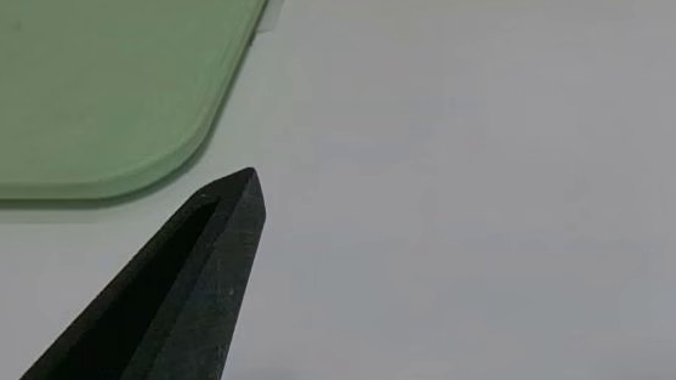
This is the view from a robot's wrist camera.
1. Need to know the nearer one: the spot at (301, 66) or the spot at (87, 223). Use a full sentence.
Of the spot at (301, 66) and the spot at (87, 223), the one in front from the camera's view is the spot at (87, 223).
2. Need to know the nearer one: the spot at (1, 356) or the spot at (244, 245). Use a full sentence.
Of the spot at (1, 356) and the spot at (244, 245), the one in front from the camera's view is the spot at (244, 245).
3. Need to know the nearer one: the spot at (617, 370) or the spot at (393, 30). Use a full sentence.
Of the spot at (617, 370) and the spot at (393, 30), the one in front from the camera's view is the spot at (617, 370).
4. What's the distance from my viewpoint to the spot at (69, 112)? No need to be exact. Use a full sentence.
The photo places the spot at (69, 112) at a depth of 13 inches.
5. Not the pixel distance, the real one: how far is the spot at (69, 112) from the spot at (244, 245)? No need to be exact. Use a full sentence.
Between the spot at (69, 112) and the spot at (244, 245), the distance is 9 inches.
